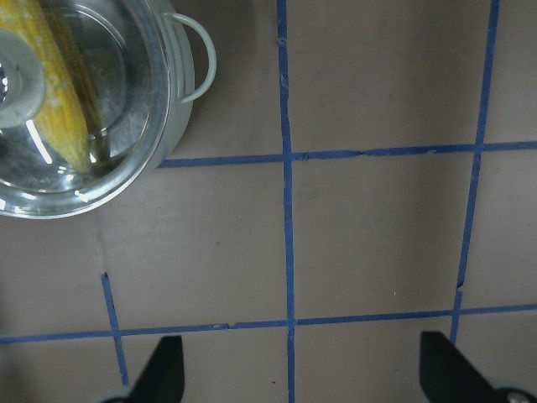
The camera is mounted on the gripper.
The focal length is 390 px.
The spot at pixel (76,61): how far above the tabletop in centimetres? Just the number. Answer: 3.9
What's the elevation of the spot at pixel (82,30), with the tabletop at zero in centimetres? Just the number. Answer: 3.7
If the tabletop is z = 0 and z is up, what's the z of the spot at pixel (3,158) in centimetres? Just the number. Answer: 9.3
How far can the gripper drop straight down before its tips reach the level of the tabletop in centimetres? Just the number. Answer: 32.6
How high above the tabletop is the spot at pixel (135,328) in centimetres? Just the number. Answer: 0.0
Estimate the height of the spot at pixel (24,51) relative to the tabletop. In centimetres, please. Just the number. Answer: 16.4
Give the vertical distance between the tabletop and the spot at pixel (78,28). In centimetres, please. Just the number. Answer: 3.7
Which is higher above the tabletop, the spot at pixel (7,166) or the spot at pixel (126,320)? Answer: spot at pixel (7,166)
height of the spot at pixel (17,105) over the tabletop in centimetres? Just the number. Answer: 16.8
